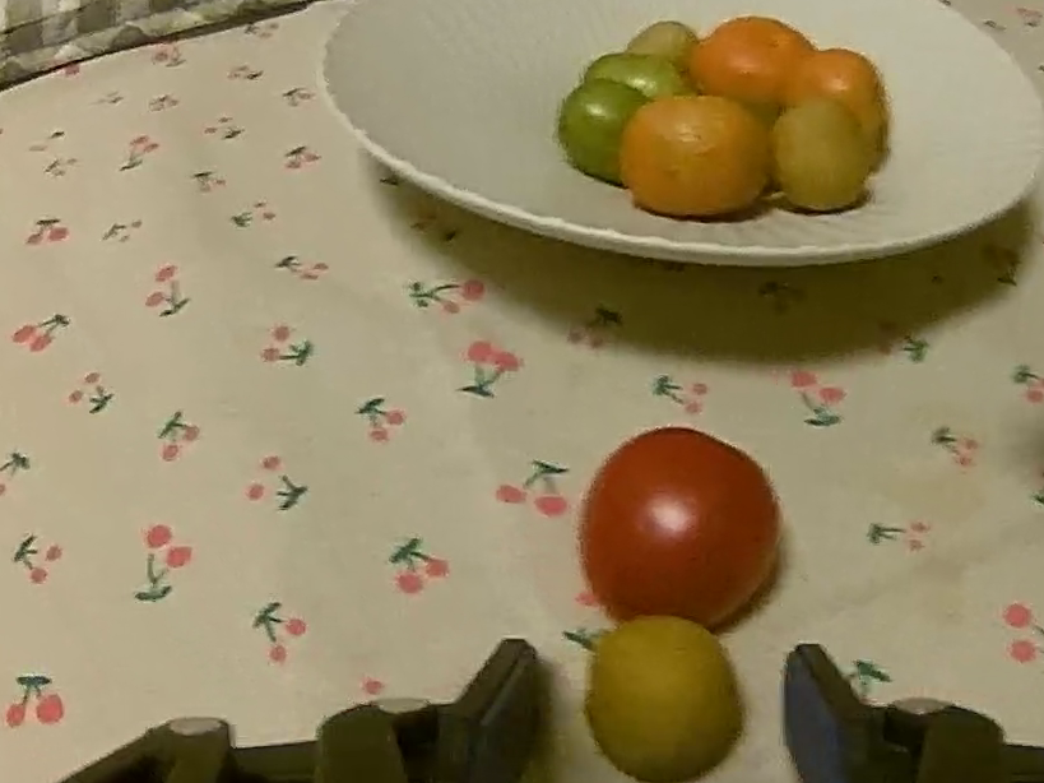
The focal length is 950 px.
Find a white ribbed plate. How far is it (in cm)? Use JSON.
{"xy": [448, 69], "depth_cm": 26.9}
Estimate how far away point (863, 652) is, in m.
0.18
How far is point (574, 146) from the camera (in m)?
0.25
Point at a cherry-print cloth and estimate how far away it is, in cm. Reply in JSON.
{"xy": [36, 475], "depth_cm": 18.5}
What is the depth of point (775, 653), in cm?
17.6
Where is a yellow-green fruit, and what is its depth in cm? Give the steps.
Pixel: (664, 698)
Opposite edges: (588, 719), (737, 681)
Span in the image = √((737 - 588)² + (719 - 681)²) = 154 px
Real span ≈ 2.5 cm
Distance from the camera = focal length · real span / span in the image = 950 · 2.5 / 154 = 15.4 cm
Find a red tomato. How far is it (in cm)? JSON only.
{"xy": [678, 523], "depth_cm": 16.3}
